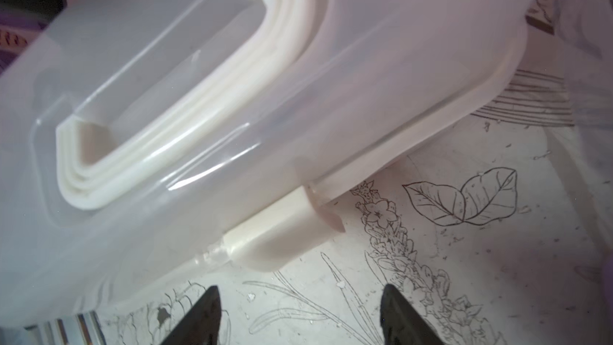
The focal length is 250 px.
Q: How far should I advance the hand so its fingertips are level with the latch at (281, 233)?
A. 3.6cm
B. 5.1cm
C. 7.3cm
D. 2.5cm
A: D.
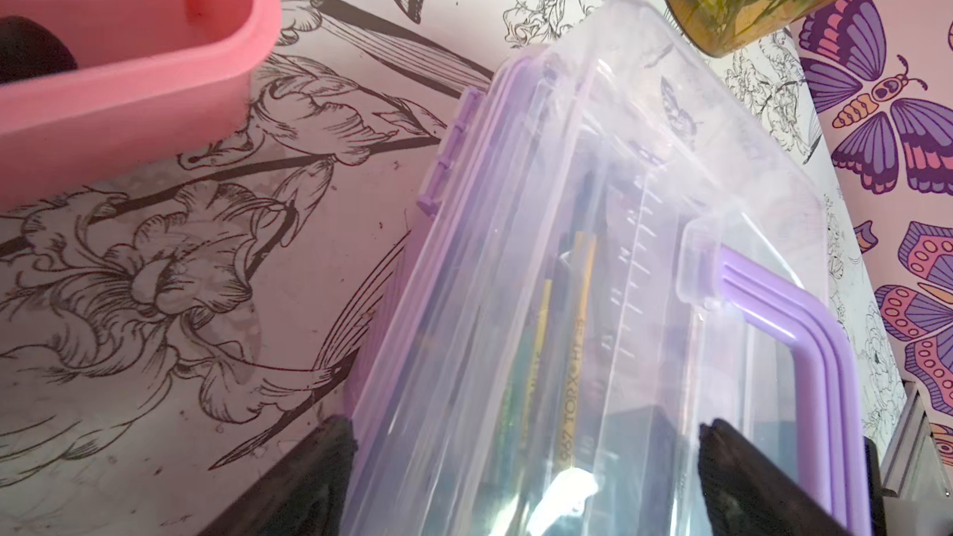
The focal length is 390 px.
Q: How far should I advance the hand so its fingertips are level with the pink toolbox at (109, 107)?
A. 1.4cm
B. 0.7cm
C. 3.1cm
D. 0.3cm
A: C.
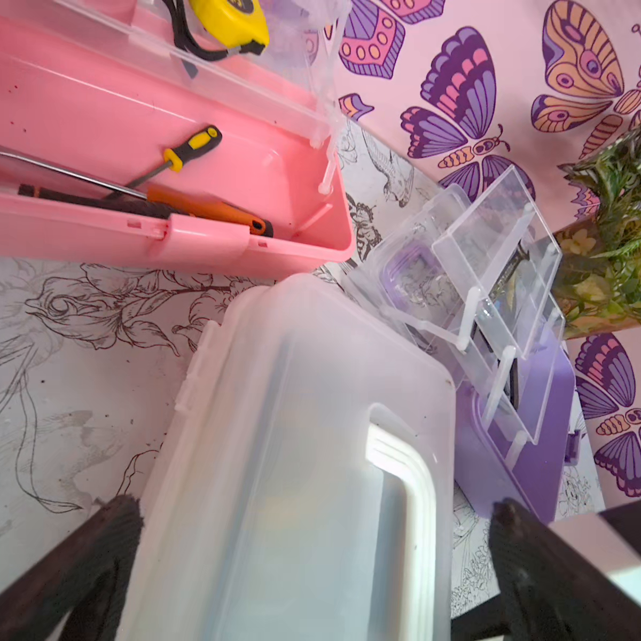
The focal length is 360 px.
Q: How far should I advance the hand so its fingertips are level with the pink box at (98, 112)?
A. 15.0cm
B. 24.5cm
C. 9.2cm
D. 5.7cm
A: B.
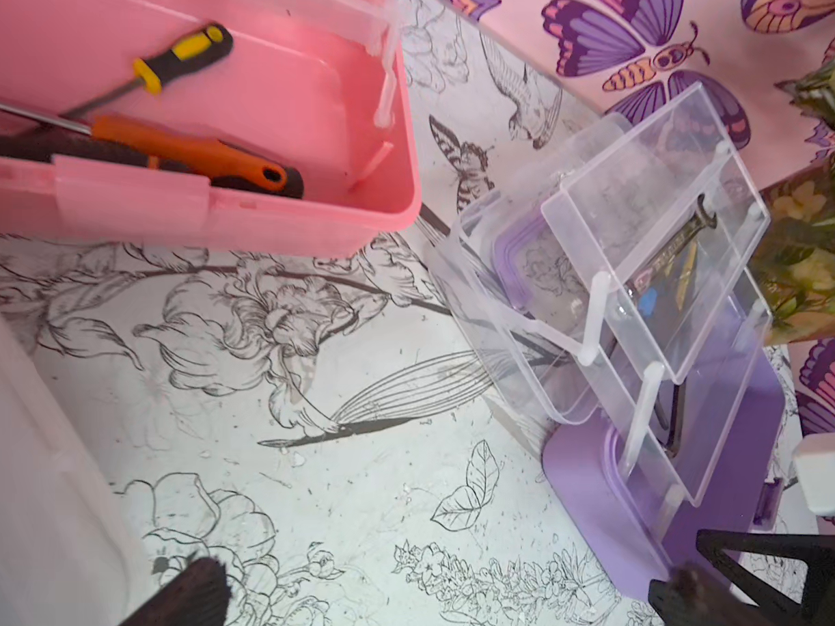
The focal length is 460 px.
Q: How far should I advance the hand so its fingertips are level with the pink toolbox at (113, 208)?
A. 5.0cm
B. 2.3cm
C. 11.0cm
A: C.
